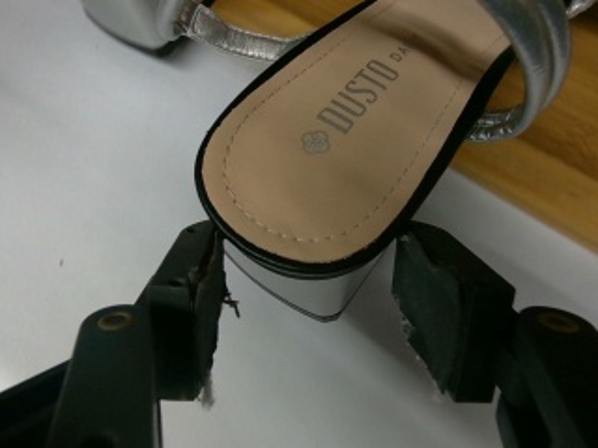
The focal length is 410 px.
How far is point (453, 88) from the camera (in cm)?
9.1
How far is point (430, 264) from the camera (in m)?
0.077
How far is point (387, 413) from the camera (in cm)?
14.7
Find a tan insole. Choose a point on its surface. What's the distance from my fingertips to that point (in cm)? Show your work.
Where the fingertips would meet: at (306, 247), depth ≈ 11.2 cm
Tan insole: at (322, 148), depth ≈ 8.3 cm
Ahead = object depth - fingertip depth = 8.3 - 11.2 = -2.9 cm
Right of the fingertips ≈ 0.1 cm
Down from the fingertips ≈ -2.2 cm
Distance = √(ahead² + right² + down²) = √((-2.9)² + 0.1² + (-2.2)²) = 3.6 cm
